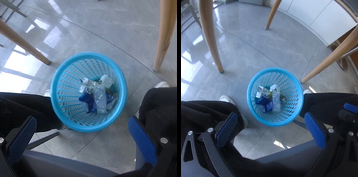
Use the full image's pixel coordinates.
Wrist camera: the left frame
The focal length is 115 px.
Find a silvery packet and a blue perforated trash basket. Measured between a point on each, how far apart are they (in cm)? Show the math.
Silvery packet: pixel (86, 84), depth ≈ 53.4 cm
Blue perforated trash basket: pixel (64, 116), depth ≈ 39.2 cm
Gap across the image ≈ 14.0 cm
Depth gap = 53.4 - 39.2 = 14.2 cm
Distance = sqrt(gap across the image^2 + depth gap^2) = sqrt(14.0^2 + 14.2^2) = 19.9 cm
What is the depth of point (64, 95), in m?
0.464
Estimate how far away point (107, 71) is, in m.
0.478
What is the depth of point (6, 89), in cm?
89.4
